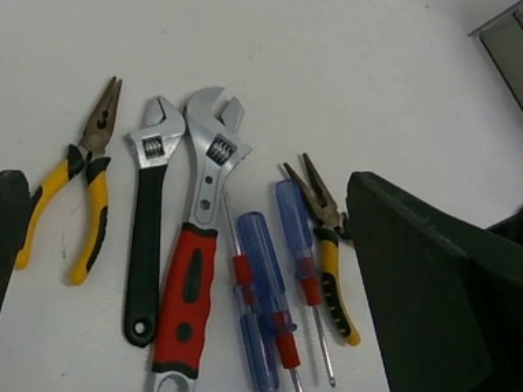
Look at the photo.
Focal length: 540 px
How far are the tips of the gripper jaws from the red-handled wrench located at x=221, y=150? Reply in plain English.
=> The red-handled wrench sits 29.1 cm from the gripper's fingertips.
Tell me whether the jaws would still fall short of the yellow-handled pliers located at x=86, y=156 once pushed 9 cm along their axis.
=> yes
